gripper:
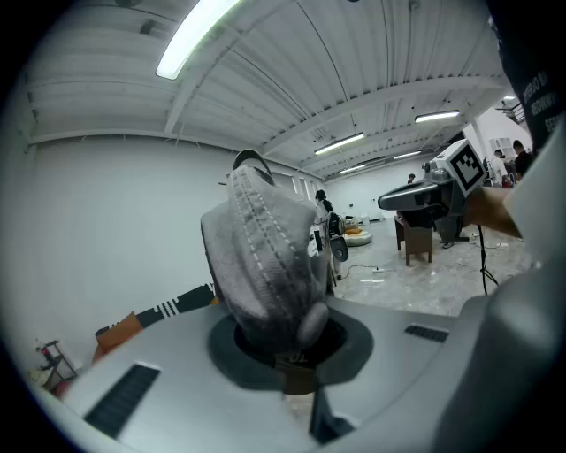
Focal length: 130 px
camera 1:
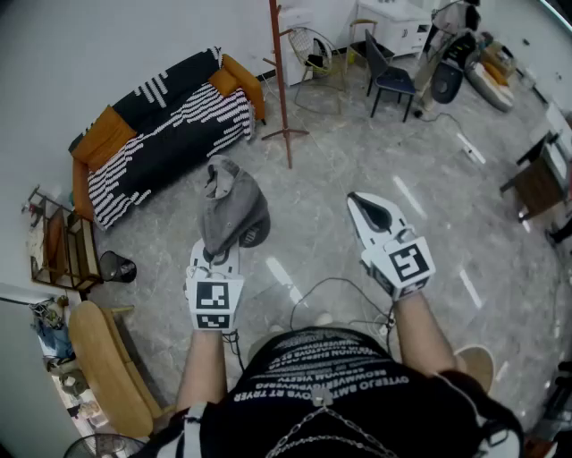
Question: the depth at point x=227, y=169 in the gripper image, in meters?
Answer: Approximately 1.90 meters.

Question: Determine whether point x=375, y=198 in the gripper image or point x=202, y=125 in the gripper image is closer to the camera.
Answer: That's point x=202, y=125 in the gripper image.

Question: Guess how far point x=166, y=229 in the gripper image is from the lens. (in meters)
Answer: It's about 1.16 meters away.

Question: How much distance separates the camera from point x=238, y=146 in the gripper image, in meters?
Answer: Somewhere near 1.92 meters.

